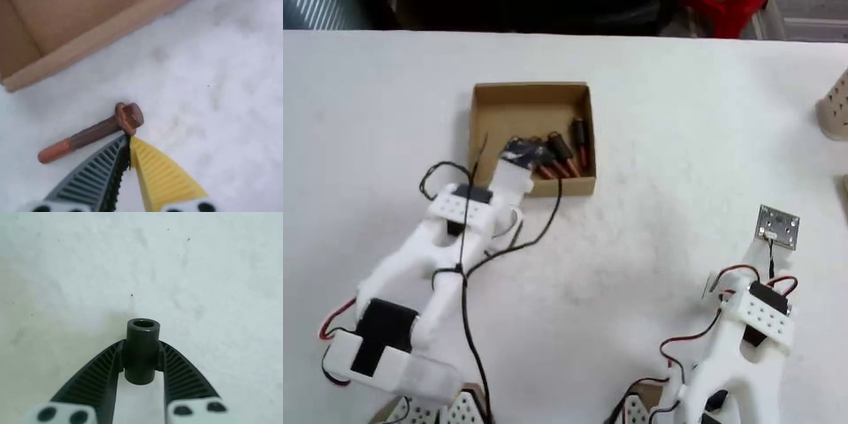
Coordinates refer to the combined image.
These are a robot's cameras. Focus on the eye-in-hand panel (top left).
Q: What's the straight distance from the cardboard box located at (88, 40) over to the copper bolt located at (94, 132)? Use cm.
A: I get 6.4 centimeters.
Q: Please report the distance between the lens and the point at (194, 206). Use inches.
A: Close to 3.0 inches.
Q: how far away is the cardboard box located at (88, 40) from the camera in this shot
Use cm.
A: It's roughly 7.8 centimeters from the lens.
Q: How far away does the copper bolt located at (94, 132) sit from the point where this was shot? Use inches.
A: Estimated at 5.0 inches.
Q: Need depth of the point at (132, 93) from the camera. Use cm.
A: Roughly 12.6 centimeters.
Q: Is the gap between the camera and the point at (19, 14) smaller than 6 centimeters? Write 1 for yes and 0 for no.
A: 0
